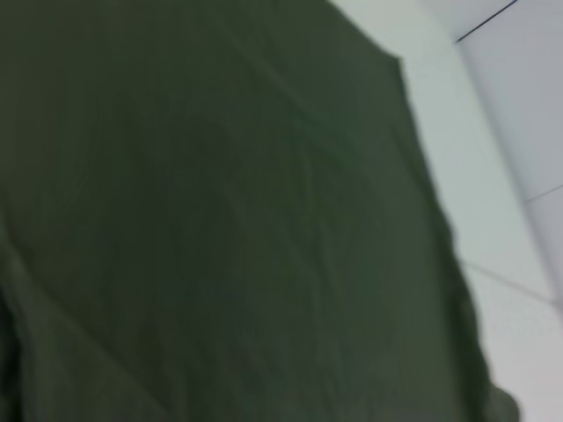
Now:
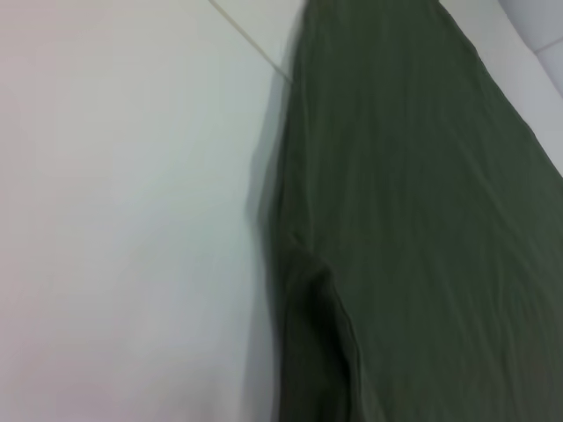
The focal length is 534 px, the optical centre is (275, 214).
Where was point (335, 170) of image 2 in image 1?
[46, 126]
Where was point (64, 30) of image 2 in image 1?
out of view
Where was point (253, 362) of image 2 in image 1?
out of view
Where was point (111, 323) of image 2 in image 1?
out of view
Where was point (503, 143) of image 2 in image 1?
[299, 35]
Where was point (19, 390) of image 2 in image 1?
out of view
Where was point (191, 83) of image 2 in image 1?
out of view
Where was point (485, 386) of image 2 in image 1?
[294, 294]
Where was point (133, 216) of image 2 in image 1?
out of view
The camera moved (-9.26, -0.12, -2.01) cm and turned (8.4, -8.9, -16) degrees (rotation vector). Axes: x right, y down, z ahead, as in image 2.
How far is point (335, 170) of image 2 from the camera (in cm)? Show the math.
In image 1: (46, 126)
Lens distortion: small
Without the rotation = (46, 126) rotated by (-8.4, 8.9, 16) degrees = (161, 162)
Disparity in x = 161 - 335 = -174 px
Pixels from centre = 161 - 275 = -114 px
Depth = (focal length * move right - pixels from centre * move ahead) / disparity = (534 * (-9.26) - (-114) * (-2.01)) / (-174) = (-4944.84 - 229.14) / (-174) = -5173.98 / (-174) = 29.7 cm
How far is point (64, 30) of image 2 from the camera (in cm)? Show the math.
In image 1: out of view, so can't triangulate
Depth ≈ 20.2 cm
